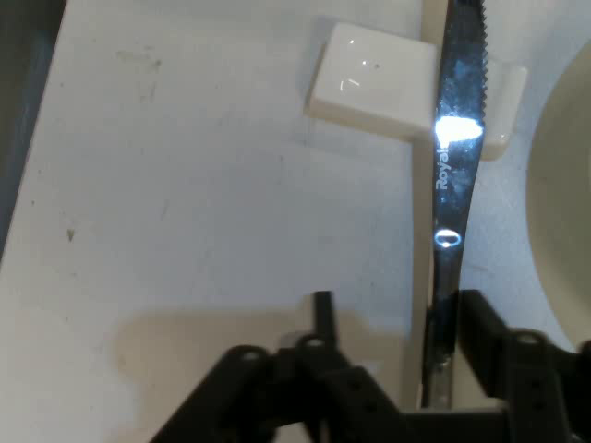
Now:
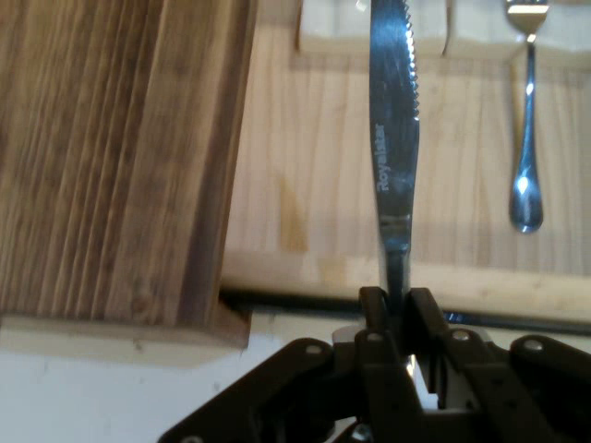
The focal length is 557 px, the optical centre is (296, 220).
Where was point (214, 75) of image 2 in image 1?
out of view
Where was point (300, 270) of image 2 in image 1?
out of view
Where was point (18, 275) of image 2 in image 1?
out of view
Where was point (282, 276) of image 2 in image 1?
out of view
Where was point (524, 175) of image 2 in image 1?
out of view
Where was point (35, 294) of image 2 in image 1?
out of view
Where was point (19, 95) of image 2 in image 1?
out of view
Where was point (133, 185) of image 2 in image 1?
out of view
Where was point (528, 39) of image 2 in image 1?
out of view
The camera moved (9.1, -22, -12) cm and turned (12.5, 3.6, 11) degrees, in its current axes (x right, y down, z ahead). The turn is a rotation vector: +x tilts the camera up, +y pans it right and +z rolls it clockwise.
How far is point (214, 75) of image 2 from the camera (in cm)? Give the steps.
In image 1: out of view, so can't triangulate
Depth by eye ≈ 29.4 cm
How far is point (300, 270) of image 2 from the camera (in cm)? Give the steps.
In image 1: out of view, so can't triangulate
Depth by eye ≈ 29.1 cm
